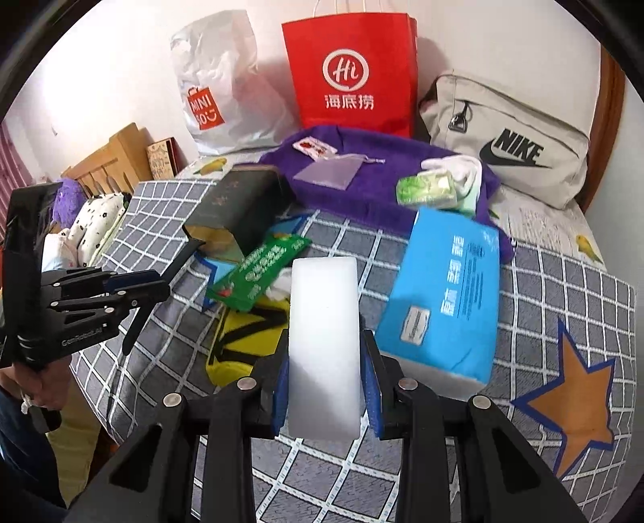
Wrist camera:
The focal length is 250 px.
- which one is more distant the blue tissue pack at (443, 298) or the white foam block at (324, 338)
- The blue tissue pack.
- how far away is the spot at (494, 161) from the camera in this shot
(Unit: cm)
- 31.2 cm.
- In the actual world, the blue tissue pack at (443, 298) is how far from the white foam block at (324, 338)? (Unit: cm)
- 10.7 cm.
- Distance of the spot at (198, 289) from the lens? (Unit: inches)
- 10.2 in.
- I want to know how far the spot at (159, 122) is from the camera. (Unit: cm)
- 62.0 cm.
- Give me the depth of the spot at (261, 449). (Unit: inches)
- 6.3 in.
